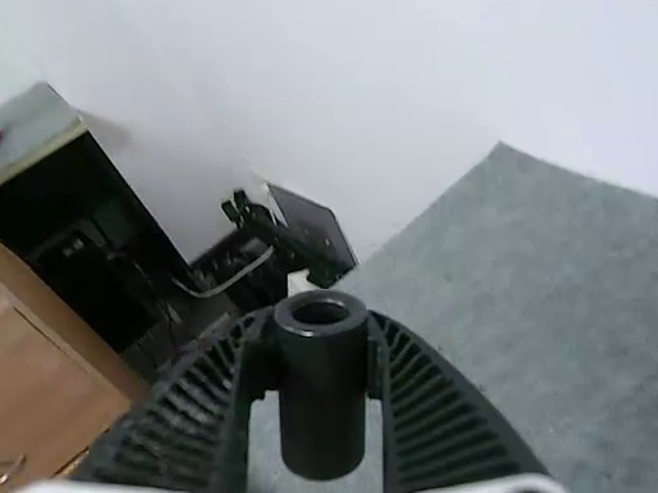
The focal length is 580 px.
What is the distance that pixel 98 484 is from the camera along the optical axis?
0.083 metres

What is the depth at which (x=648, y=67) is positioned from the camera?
0.421 m

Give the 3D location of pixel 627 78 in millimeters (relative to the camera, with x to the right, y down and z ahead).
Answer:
(232, -130, 442)

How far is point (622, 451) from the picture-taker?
1.252ft

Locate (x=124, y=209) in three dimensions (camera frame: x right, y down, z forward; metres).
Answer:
(-0.505, -0.091, 1.459)

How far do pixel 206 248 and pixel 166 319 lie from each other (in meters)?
0.219

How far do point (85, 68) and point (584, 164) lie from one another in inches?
45.55

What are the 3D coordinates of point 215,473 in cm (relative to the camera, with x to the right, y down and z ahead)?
(-1.6, 3.1, 8.3)

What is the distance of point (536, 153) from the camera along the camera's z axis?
580 millimetres

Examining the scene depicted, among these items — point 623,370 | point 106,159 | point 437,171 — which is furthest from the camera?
point 106,159

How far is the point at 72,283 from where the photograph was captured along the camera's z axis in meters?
1.469

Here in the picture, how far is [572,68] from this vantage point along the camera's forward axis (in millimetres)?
475

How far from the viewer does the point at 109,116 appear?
140.7cm

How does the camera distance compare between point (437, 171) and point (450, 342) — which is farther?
point (437, 171)

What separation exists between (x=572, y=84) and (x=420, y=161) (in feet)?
0.895

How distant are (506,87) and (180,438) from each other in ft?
1.738

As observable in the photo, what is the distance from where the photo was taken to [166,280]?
1596mm

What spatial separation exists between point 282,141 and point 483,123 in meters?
0.543

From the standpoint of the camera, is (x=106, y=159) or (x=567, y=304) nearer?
(x=567, y=304)

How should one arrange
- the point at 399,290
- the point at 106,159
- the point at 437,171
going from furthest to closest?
the point at 106,159 > the point at 437,171 > the point at 399,290

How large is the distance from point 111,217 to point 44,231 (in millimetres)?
148

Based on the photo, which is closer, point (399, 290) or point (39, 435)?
point (399, 290)

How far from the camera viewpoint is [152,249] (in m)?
1.542
